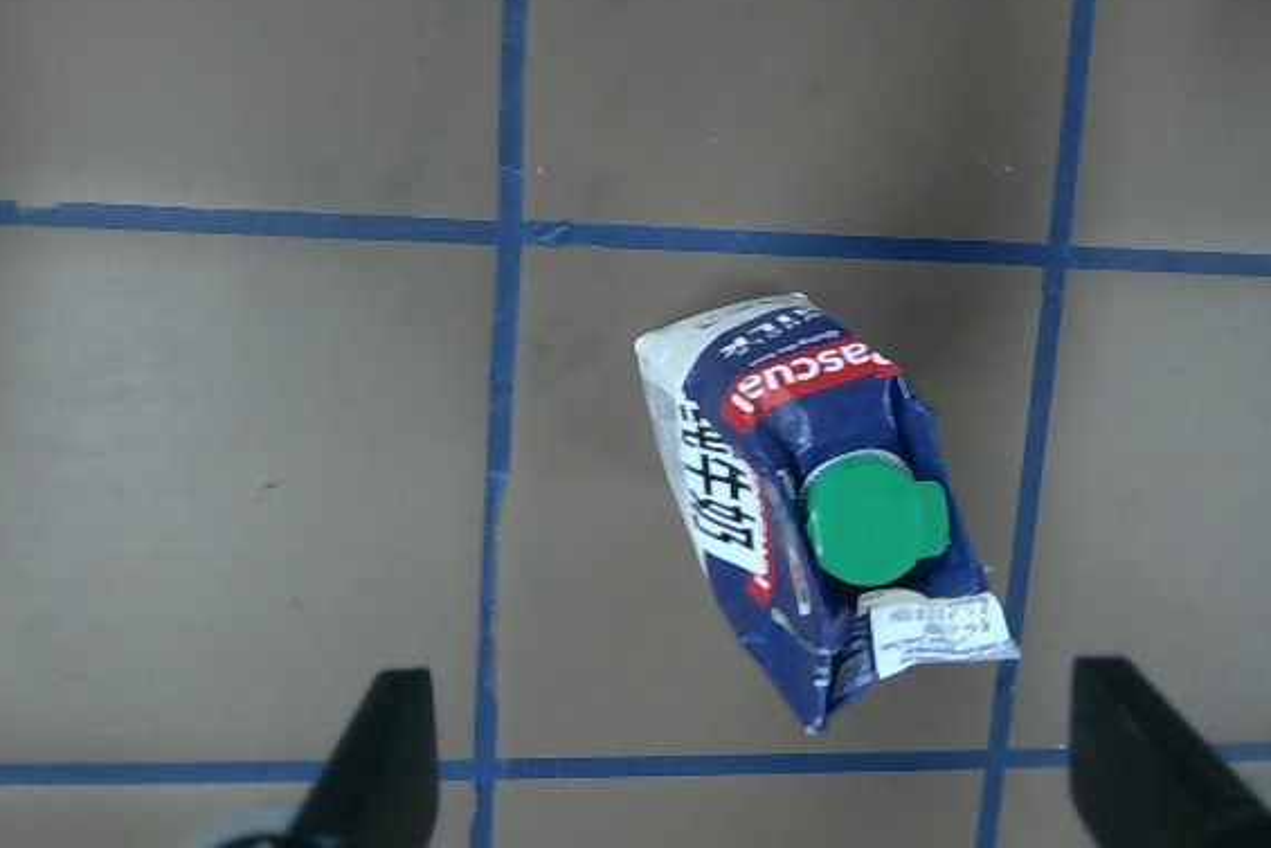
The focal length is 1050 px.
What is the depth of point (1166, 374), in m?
0.461
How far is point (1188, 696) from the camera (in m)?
0.489
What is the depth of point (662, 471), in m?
0.443
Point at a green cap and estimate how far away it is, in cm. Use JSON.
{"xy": [876, 520], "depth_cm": 25.6}
